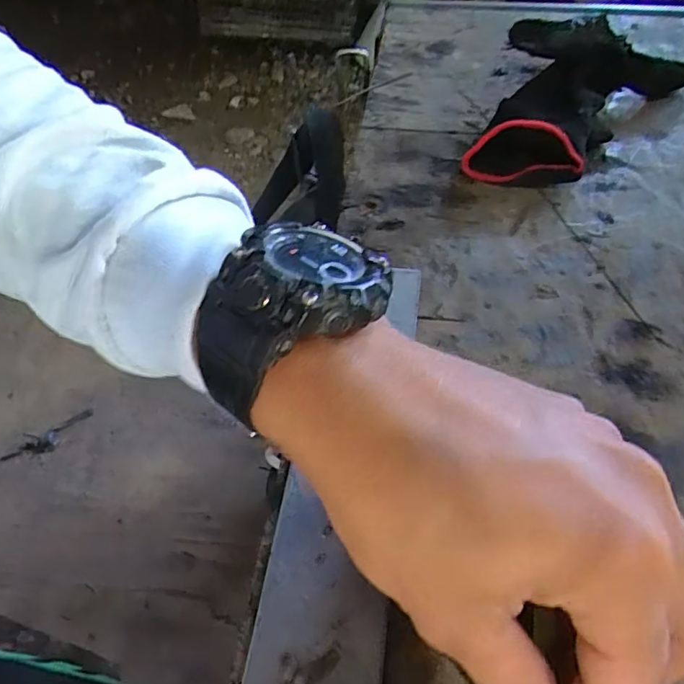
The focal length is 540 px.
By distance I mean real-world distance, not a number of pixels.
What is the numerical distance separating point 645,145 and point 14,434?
1188 mm

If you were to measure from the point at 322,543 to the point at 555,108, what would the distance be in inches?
12.55

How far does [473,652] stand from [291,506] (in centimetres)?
9.4

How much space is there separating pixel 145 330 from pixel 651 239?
0.285 m

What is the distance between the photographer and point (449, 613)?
0.138 meters

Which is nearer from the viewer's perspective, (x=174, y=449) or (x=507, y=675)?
(x=507, y=675)

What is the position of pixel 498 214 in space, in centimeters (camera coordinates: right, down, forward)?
(9.5, -7.8, 33.1)

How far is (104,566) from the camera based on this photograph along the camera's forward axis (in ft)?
3.148

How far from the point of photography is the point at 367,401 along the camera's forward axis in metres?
0.138

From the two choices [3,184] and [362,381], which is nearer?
[362,381]

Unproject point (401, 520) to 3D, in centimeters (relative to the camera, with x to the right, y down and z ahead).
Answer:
(1.5, 4.4, 13.1)

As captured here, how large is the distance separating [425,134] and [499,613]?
328mm

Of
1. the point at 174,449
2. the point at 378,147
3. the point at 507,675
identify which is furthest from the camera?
the point at 174,449

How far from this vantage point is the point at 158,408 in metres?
1.187

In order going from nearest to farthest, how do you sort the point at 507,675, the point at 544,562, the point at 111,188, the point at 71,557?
the point at 544,562 → the point at 507,675 → the point at 111,188 → the point at 71,557

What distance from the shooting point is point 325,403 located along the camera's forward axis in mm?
140

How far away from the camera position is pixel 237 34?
2.212 m

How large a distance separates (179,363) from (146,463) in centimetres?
99.0

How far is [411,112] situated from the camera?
40.4 centimetres

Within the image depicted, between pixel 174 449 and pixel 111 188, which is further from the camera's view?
pixel 174 449

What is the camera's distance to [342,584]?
199 millimetres

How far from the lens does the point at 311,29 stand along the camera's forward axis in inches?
86.01

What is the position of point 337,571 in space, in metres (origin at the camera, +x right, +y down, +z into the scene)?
(-0.002, 0.086, 0.202)
